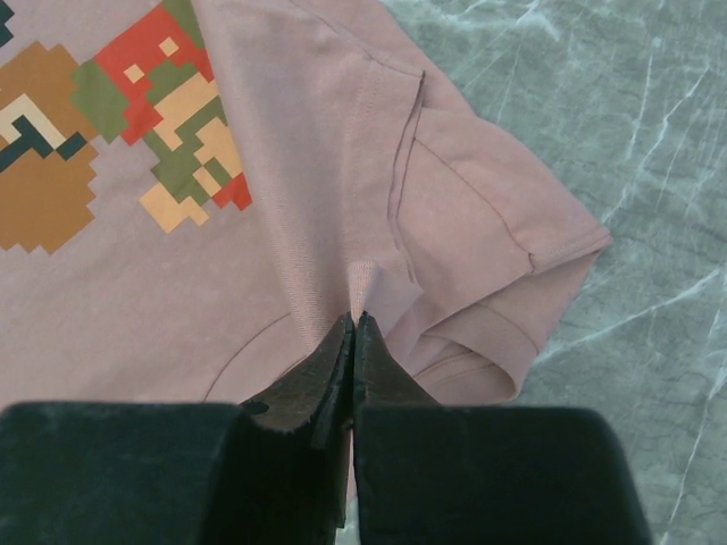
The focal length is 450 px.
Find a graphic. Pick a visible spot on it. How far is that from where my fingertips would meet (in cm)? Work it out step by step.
Where the fingertips would meet: pixel (356, 325), depth: about 14.9 cm
Graphic: pixel (47, 153), depth: about 20.5 cm
Forward = object depth - fingertip depth = 20.5 - 14.9 = 5.6 cm
Right of the fingertips: about -14.6 cm
Down from the fingertips: about -7.2 cm
Straight-line distance = sqrt(forward^2 + right^2 + down^2) = sqrt(5.6^2 + (-14.6)^2 + (-7.2)^2) = 17.2 cm
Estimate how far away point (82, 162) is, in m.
0.207
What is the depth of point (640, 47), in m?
0.234
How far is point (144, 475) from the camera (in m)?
0.031
